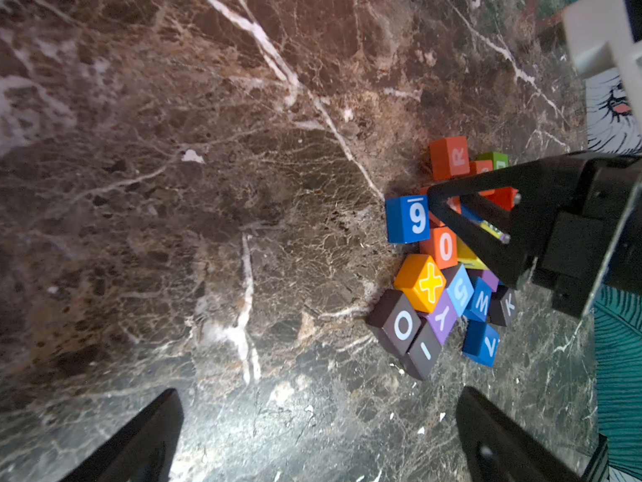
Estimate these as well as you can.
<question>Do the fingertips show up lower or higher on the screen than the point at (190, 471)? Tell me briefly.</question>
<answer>In the picture, the fingertips appear higher than the point at (190, 471).</answer>
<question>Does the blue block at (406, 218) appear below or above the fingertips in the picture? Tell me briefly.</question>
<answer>In the picture, the blue block at (406, 218) is above the fingertips.</answer>
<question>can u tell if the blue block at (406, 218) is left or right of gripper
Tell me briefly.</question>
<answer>Compared with the jaws, the blue block at (406, 218) is off to the right.</answer>
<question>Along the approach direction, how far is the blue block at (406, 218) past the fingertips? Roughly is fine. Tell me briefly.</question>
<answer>The axial distance from the jaws to the blue block at (406, 218) is 0.11m.</answer>
